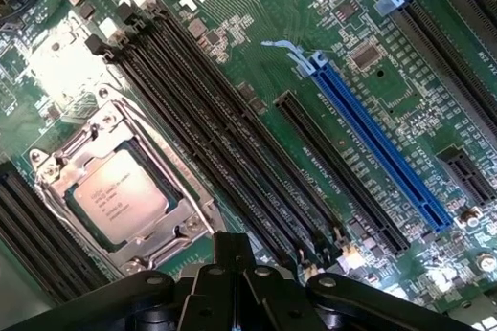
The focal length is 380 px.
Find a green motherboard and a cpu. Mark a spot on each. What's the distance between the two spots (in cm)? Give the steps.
Green motherboard: pixel (295, 17), depth ~ 16.7 cm
Cpu: pixel (119, 196), depth ~ 19.6 cm
Offset across the image ~ 11.8 cm
Depth offset = 19.6 - 16.7 = 2.9 cm
Total distance = sqrt(offset across the image**2 + depth offset**2) = sqrt(11.8**2 + 2.9**2) = 12.2 cm
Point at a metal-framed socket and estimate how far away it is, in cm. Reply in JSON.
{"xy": [54, 172], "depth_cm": 20.3}
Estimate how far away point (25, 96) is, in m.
0.204
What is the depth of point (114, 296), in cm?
9.7
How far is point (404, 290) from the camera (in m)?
0.182
